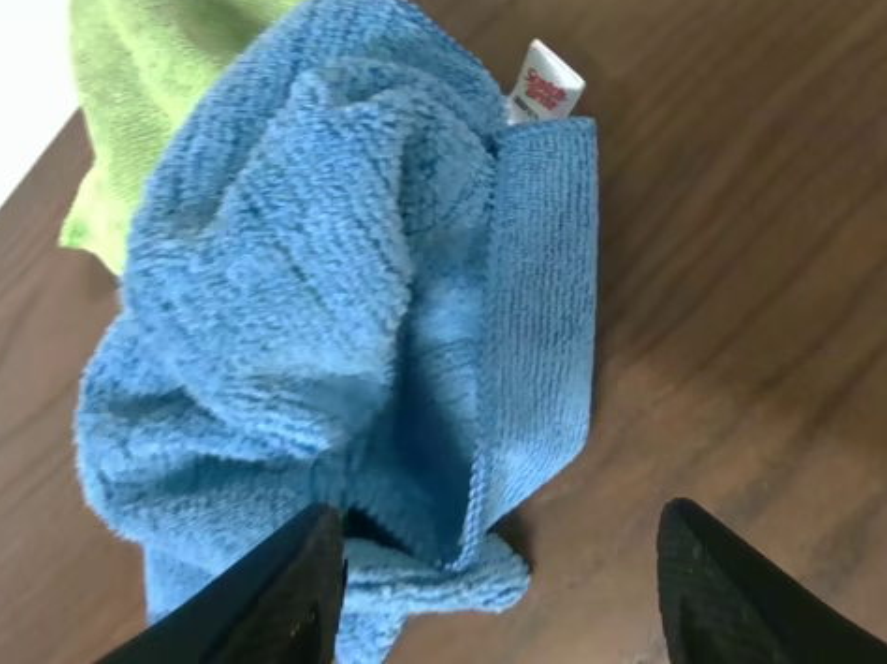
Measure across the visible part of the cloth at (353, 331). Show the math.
True size ~ 10.6 cm
Endpoints: (130, 259), (587, 408)
Apparent size = sqrt((587 - 130)**2 + (408 - 259)**2) = 481 px
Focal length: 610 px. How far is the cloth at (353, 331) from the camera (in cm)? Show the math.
Distance from the camera = focal length * true size / apparent size = 610 * 10.6 / 481 = 13.4 cm
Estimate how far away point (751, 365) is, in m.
0.145
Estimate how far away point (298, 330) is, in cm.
12.3
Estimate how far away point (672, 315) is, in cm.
15.5
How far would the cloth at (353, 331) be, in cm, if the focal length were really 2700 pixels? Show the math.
Distance from the camera = focal length * true size / apparent size = 2700 * 10.6 / 481 = 59.5 cm
